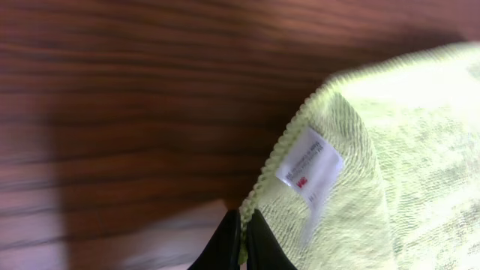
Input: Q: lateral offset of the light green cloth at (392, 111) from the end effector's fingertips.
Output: Something like 90 millimetres to the right.
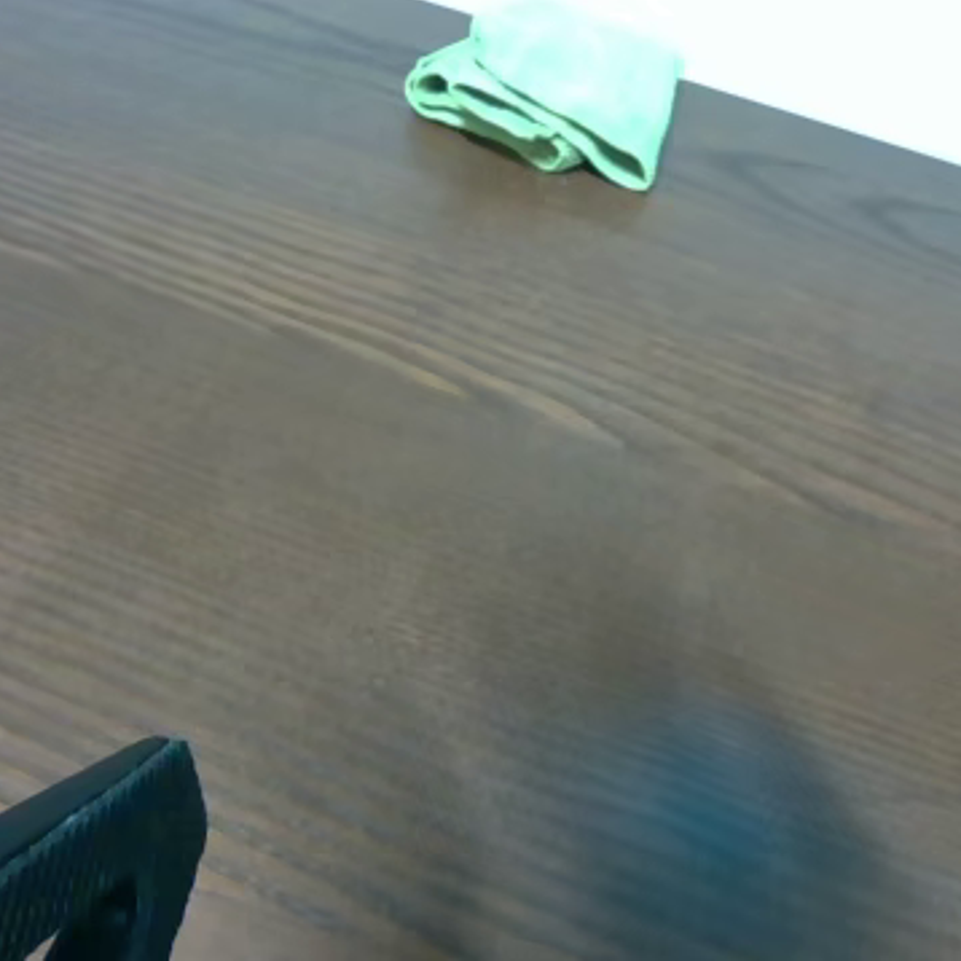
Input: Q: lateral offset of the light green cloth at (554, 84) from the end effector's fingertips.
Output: Something like 21 millimetres to the left.
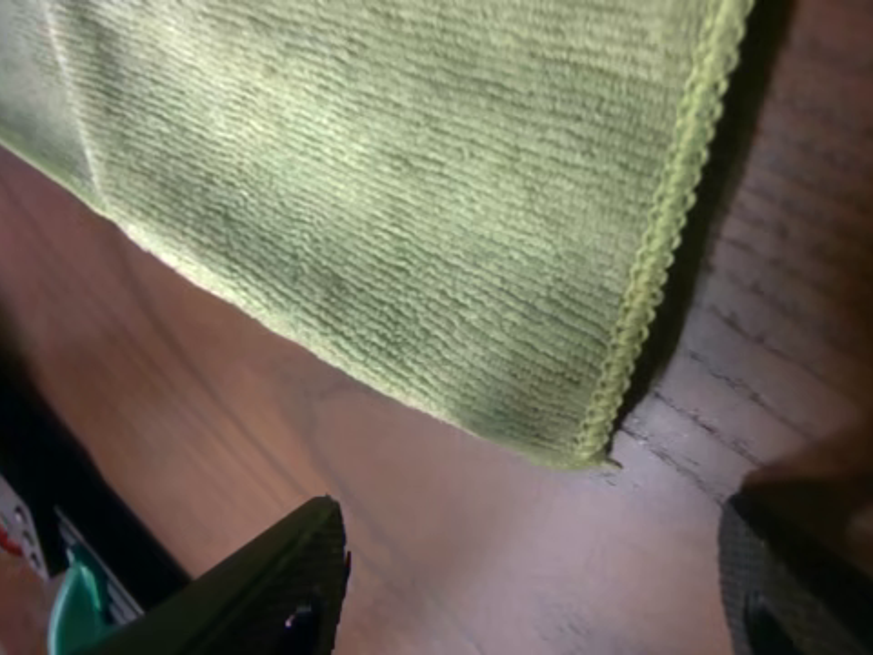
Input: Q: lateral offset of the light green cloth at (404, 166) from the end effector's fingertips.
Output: Something like 22 millimetres to the left.
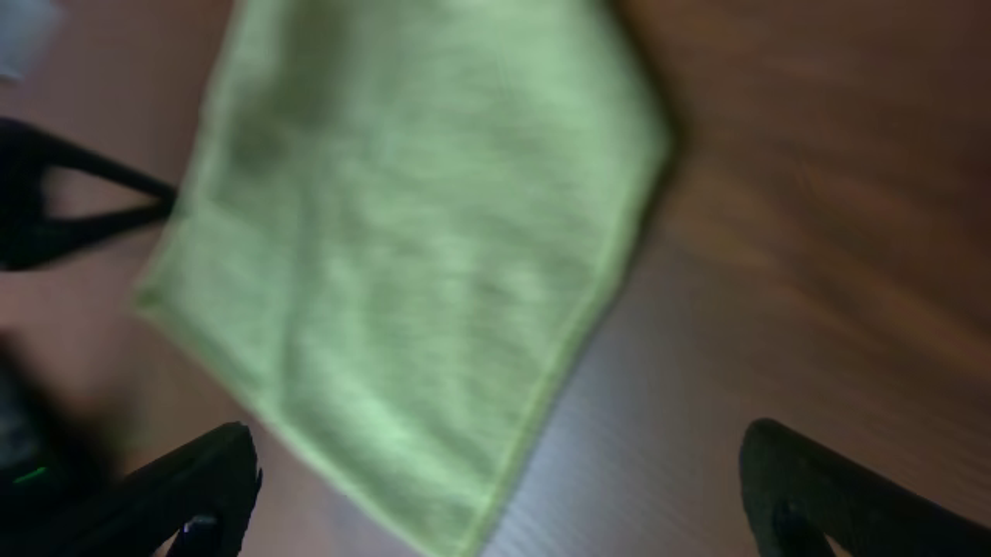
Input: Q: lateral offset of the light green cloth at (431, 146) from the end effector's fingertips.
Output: Something like 33 millimetres to the left.
